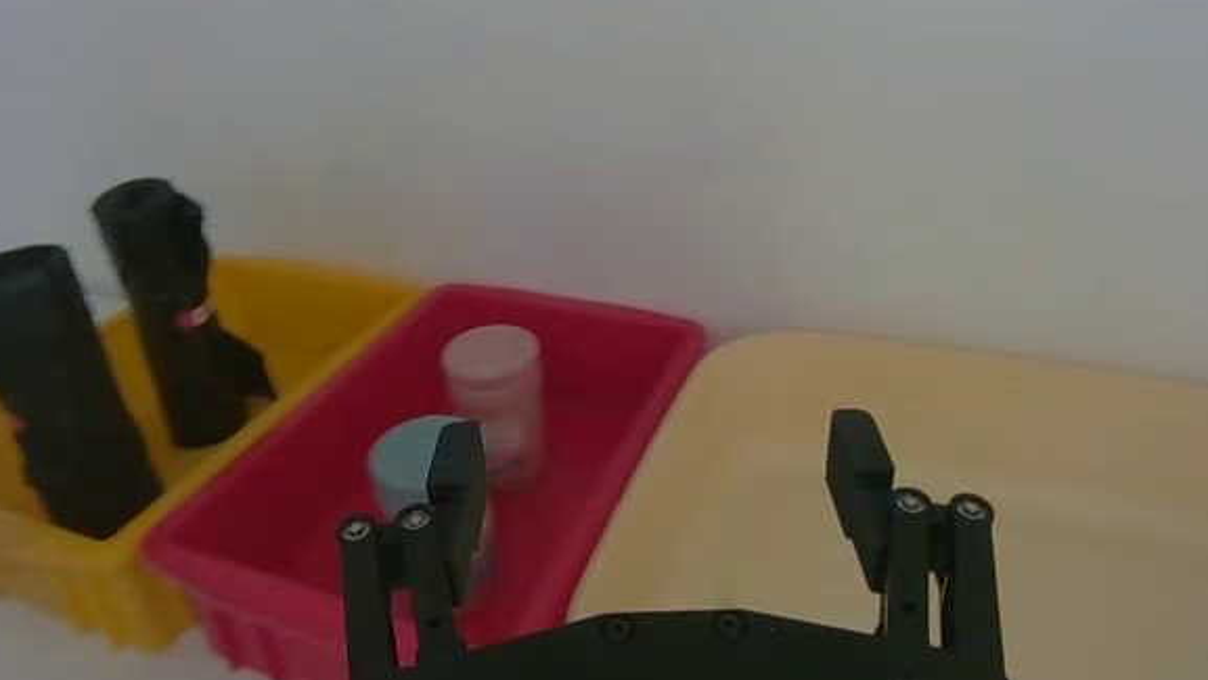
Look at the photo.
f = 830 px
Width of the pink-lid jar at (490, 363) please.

4.3 centimeters wide.

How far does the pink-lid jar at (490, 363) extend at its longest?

8.6 centimeters end to end.

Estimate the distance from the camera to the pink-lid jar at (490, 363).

Roughly 42.6 centimeters from the viewpoint.

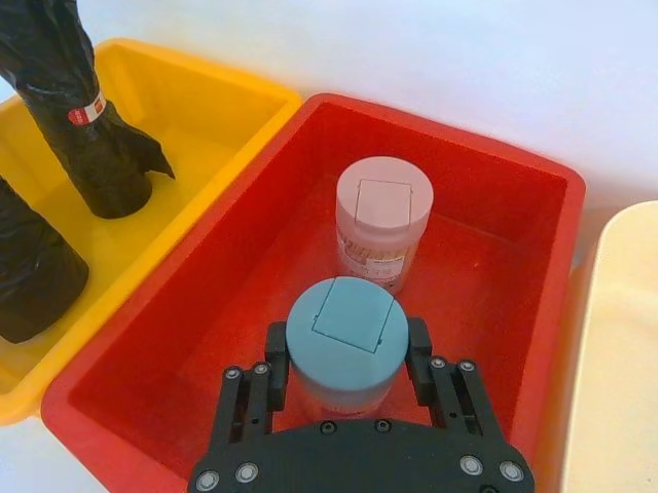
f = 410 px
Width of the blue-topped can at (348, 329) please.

4.5 centimeters wide.

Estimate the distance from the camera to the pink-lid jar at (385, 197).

Roughly 20.4 centimeters from the viewpoint.

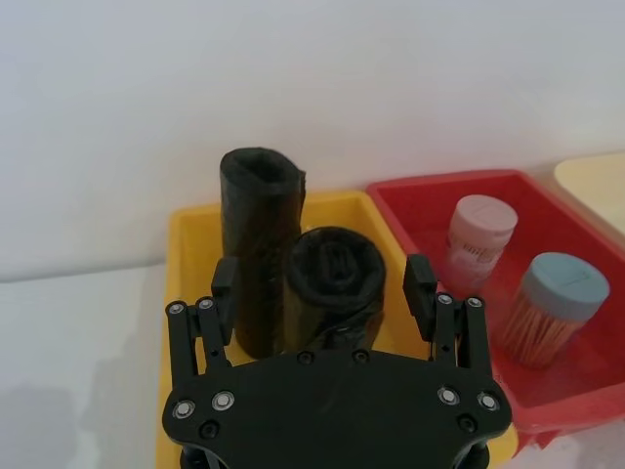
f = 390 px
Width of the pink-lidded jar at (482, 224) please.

5.0 centimeters wide.

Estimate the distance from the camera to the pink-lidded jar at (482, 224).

Roughly 33.4 centimeters from the viewpoint.

